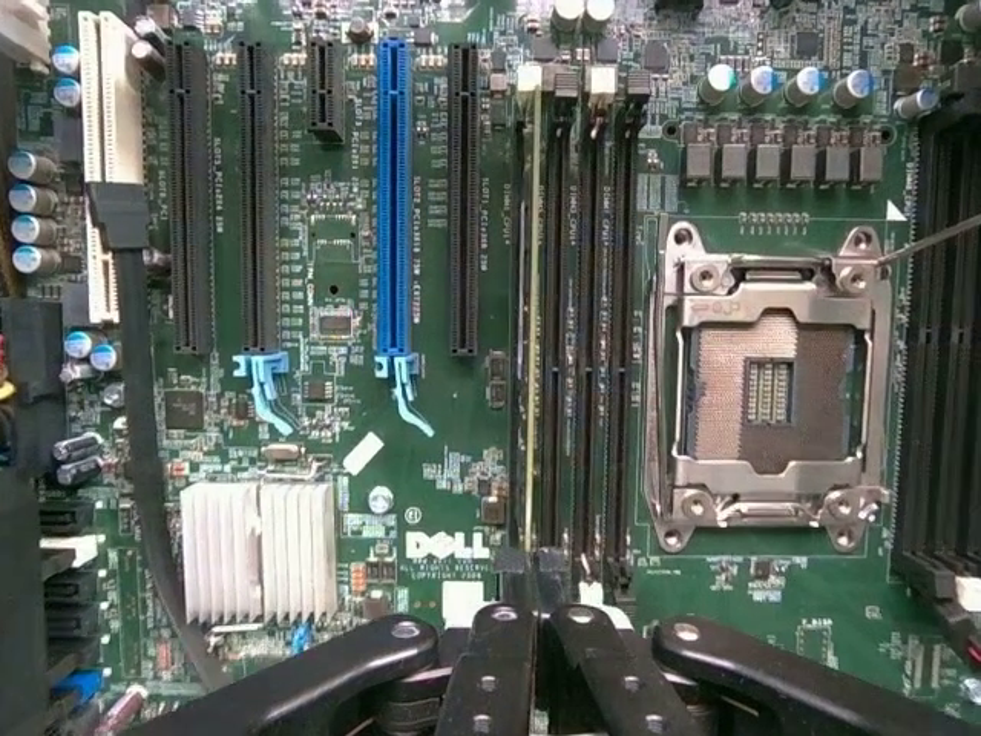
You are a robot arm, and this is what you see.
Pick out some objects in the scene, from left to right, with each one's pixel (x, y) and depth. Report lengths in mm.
cylindrical capacitor: [23, 164]; 174 mm
cylindrical capacitor: [26, 259]; 176 mm
cylindrical capacitor: [28, 198]; 175 mm
cylindrical capacitor: [28, 229]; 176 mm
cylindrical capacitor: [75, 474]; 179 mm
cylindrical capacitor: [88, 443]; 184 mm
cylindrical capacitor: [106, 358]; 178 mm
black PCI slot: [187, 65]; 172 mm
white finned heatsink: [252, 551]; 184 mm
black PCI slot: [256, 65]; 172 mm
black RAM slot: [325, 65]; 172 mm
blue PCI slot: [394, 359]; 173 mm
black PCI slot: [463, 59]; 173 mm
cylindrical capacitor: [721, 78]; 175 mm
cylindrical capacitor: [759, 83]; 175 mm
silver CPU socket: [768, 377]; 187 mm
cylindrical capacitor: [805, 86]; 175 mm
cylindrical capacitor: [848, 92]; 176 mm
cylindrical capacitor: [912, 106]; 178 mm

